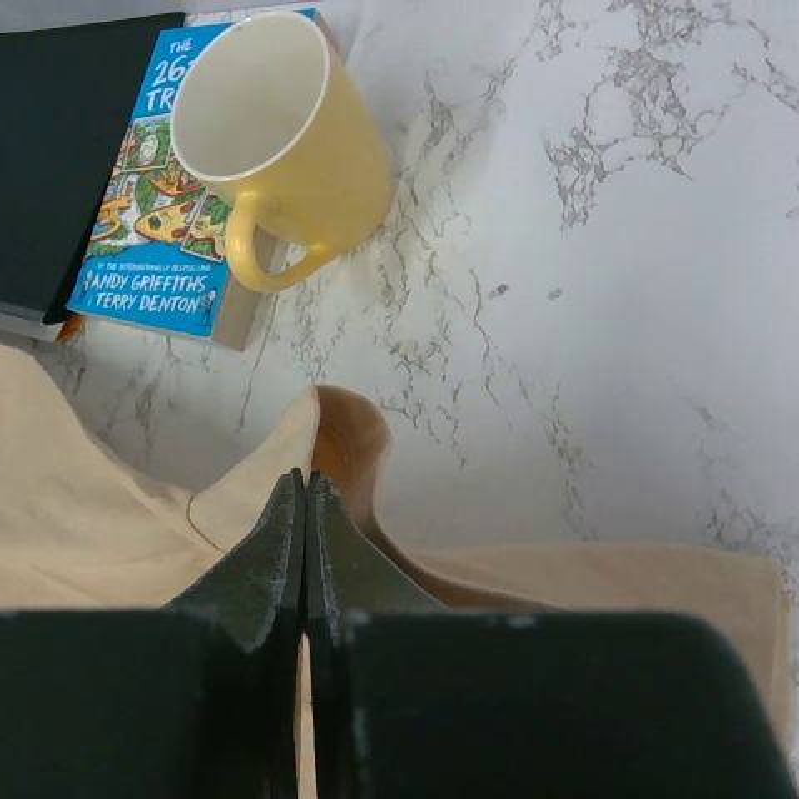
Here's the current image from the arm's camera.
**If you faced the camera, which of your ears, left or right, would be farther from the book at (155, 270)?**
left

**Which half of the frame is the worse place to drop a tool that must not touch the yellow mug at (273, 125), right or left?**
left

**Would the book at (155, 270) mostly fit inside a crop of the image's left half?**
yes

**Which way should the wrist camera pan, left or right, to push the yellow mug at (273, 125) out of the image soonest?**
right

